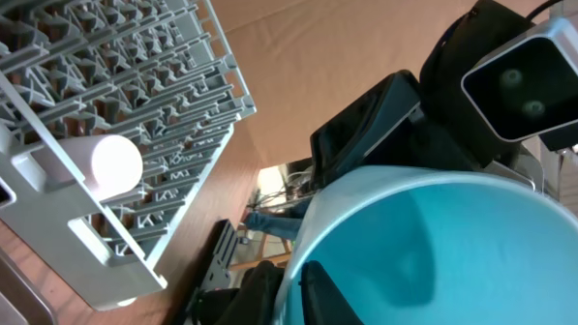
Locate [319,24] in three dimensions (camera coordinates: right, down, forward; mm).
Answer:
(76, -347, 793)

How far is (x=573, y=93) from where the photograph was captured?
134 millimetres

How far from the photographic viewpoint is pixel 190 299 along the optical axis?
0.48 metres

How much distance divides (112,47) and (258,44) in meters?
0.43

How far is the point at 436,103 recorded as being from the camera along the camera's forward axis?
0.18m

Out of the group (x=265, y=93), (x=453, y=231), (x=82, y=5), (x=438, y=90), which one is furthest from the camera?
(x=265, y=93)

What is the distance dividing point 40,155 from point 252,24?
64.9cm

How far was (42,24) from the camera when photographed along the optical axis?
0.36 metres

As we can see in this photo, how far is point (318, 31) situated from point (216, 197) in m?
0.49

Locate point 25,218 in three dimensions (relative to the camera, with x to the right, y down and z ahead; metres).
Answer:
(-0.240, 0.051, 0.282)

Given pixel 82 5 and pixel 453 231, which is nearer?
pixel 453 231

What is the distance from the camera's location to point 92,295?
1.095 ft

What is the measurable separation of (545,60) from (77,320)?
440mm

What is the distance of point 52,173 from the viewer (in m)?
0.27

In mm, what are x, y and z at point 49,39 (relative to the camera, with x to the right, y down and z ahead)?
(-280, -144, 364)

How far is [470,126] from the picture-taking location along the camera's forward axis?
170 millimetres

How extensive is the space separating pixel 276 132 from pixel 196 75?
37.5 centimetres

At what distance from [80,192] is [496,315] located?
298mm

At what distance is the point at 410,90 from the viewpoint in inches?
6.50

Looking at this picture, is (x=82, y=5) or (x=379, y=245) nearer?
(x=379, y=245)

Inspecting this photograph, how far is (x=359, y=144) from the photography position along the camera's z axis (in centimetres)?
14.5

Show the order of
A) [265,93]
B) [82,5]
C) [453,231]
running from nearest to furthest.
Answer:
1. [453,231]
2. [82,5]
3. [265,93]
